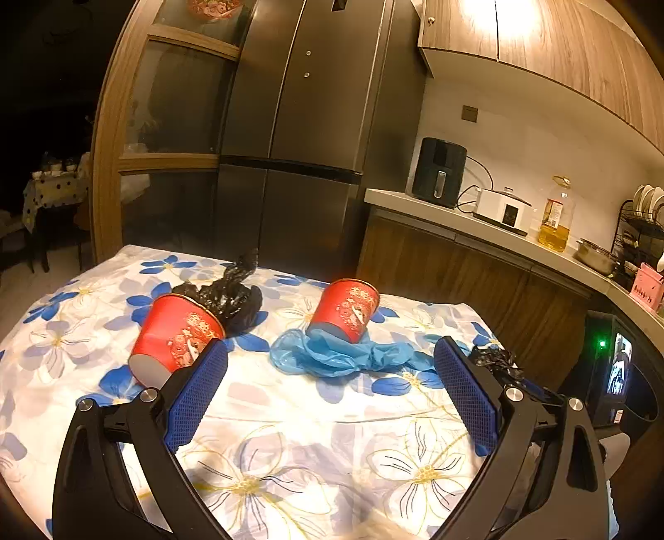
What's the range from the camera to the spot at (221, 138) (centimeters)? approximately 104.7 centimeters
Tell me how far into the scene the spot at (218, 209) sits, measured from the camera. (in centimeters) approximately 111.9 centimeters
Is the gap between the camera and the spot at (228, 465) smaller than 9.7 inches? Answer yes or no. yes
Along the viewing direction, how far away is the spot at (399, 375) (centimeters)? approximately 26.0 centimeters
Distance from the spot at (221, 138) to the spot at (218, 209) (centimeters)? approximately 36.2 centimeters
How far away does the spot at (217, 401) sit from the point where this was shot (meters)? approximately 0.186 meters
